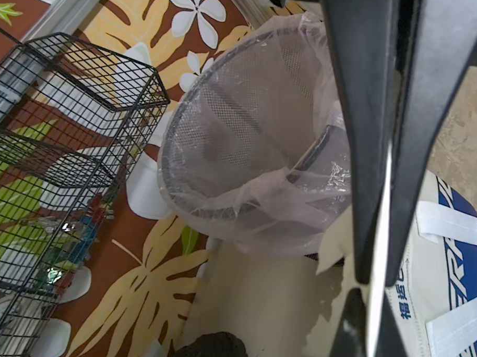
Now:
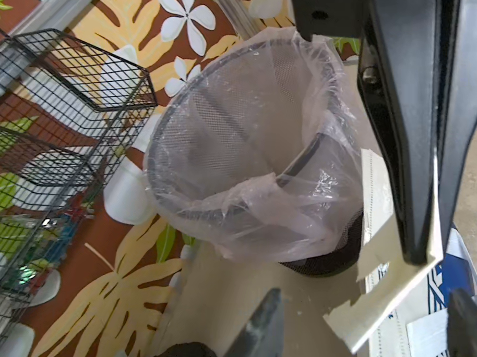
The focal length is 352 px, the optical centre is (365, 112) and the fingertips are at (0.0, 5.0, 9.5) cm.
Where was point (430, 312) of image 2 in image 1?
[451, 308]
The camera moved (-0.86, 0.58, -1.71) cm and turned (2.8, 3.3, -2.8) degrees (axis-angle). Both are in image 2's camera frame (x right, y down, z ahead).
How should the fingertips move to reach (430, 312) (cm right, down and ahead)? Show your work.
Same point in image 1: (451, 308)
Lens distortion: small
Corrected for the turn = (451, 308) rotated by (-2.8, -3.3, 2.8) degrees = (422, 332)
Parallax in y = 332 − 312 = 20 px
Pixels from centre = 332 − 112 = 220 px
Depth = (focal length × move down − pixels from centre × move ahead) / parallax = (352 × 0.58 − 220 × (-1.71)) / 20 = (204.16 − (-376.2)) / 20 = 580.36 / 20 = 29.0 cm
Right of the camera ≈ 5.3 cm
Down from the camera ≈ 15.5 cm
From the fingertips = (right, down, depth) − fingertips = (5.3, 15.5, 29.0) − (0.0, 5.0, 9.5) = (5.3, 10.5, 19.5) cm
If I closed now, would that point be between the fingertips? no
